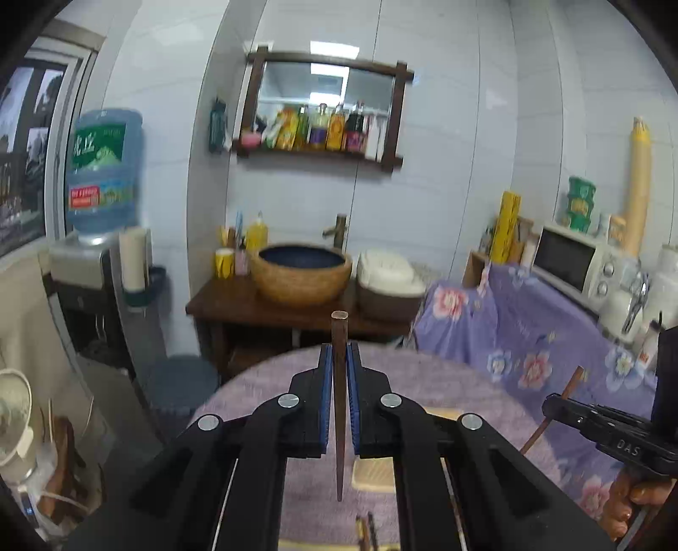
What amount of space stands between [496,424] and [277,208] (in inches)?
45.56

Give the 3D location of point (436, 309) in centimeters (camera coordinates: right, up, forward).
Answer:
(34.7, -9.0, 88.3)

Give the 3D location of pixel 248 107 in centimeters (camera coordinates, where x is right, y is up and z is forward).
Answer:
(-41.1, 79.5, 91.8)

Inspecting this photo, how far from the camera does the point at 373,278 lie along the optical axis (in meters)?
0.803

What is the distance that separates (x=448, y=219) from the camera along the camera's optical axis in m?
1.229

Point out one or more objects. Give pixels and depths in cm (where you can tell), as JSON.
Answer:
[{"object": "microwave", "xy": [572, 258]}, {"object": "basin", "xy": [304, 272], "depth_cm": 81.2}, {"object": "chopstick", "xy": [340, 407]}, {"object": "wall mirror", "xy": [326, 105]}, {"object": "water dispenser", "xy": [103, 173]}]

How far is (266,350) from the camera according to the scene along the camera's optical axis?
3.421 ft

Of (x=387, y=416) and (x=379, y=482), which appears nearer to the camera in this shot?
(x=387, y=416)

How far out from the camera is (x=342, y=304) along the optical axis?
0.942 metres

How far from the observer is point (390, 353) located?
70.0cm

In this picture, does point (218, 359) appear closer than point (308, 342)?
Yes

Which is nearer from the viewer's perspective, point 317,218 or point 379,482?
point 379,482

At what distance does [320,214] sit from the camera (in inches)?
45.98

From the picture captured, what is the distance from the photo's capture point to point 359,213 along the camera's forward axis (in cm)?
118.5

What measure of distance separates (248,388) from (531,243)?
124.7 centimetres

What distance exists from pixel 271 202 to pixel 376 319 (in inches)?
27.83

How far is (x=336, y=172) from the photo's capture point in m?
1.101

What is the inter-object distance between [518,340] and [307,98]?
1.386m
